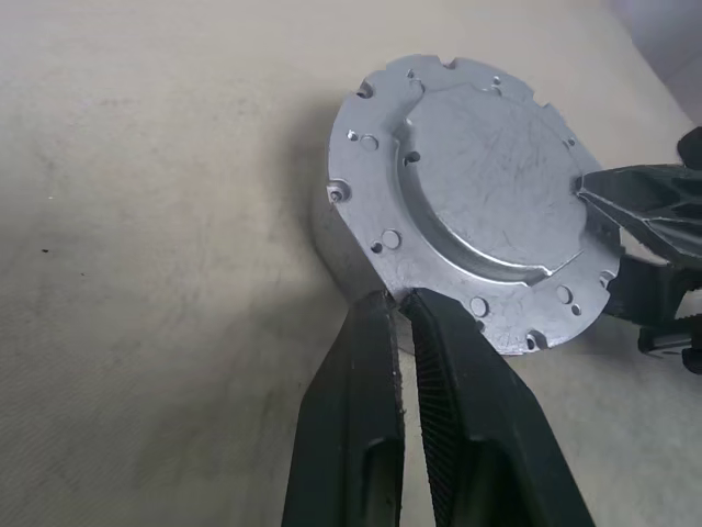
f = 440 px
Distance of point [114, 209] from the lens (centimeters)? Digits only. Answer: 10.7
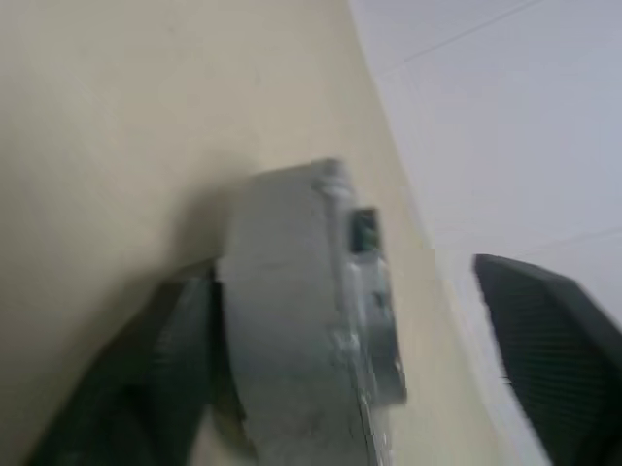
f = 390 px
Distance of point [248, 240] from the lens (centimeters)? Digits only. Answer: 8.9
